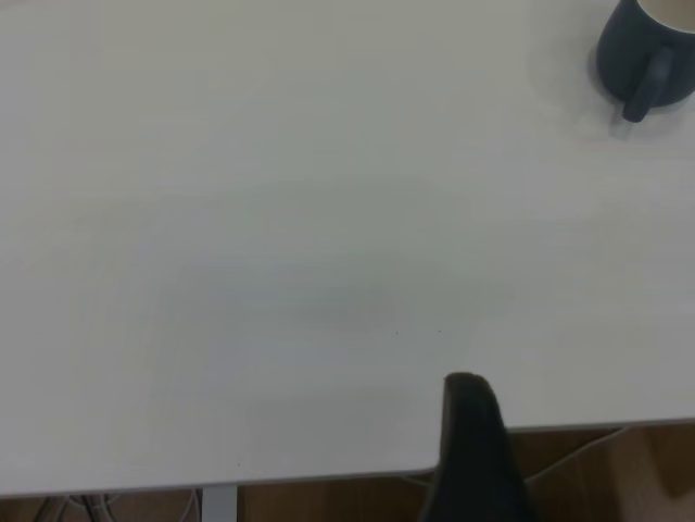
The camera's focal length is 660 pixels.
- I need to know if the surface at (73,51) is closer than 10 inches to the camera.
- No.
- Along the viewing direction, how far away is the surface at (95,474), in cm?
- The surface at (95,474) sits about 45.0 centimeters away.
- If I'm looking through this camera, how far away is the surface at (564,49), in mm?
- It's roughly 599 millimeters from the lens.
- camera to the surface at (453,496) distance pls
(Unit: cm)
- Roughly 8.8 centimeters.
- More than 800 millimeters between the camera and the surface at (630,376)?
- No.
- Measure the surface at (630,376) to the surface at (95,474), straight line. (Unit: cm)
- My estimate is 37.5 centimeters.
